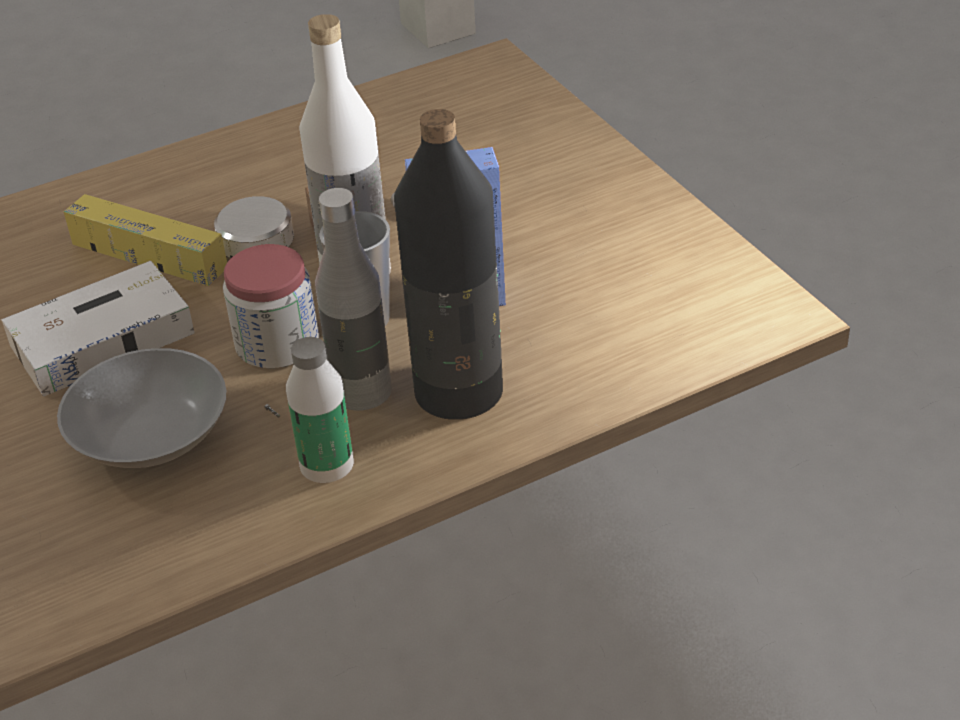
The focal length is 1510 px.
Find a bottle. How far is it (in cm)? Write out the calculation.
Pixel: (351, 307)
Edges: (318, 303), (380, 294)
Size in pixels = √((380 − 318)² + (303 − 294)²) = 63 px
True size ≈ 5.7 cm
Depth = focal length × true size / size in pixels = 1510 × 5.7 / 63 = 136.6 cm
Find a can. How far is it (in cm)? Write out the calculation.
Pixel: (254, 224)
Edges: (216, 231), (290, 217)
Size in pixels = √((290 − 216)² + (231 − 217)²) = 75 px
True size ≈ 8.2 cm
Depth = focal length × true size / size in pixels = 1510 × 8.2 / 75 = 165.1 cm
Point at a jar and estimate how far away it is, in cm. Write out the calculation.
Pixel: (268, 304)
Edges: (260, 245), (280, 367)
Size in pixels = √((280 − 260)² + (367 − 245)²) = 124 px
True size ≈ 12.4 cm
Depth = focal length × true size / size in pixels = 1510 × 12.4 / 124 = 151.0 cm
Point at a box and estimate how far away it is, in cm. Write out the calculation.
Pixel: (97, 326)
Edges: (19, 359), (179, 295)
Size in pixels = √((179 − 19)² + (359 − 295)²) = 172 px
True size ≈ 17.2 cm
Depth = focal length × true size / size in pixels = 1510 × 17.2 / 172 = 151.0 cm
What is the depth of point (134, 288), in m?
1.579
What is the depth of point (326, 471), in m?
1.393
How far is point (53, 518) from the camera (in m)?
1.385
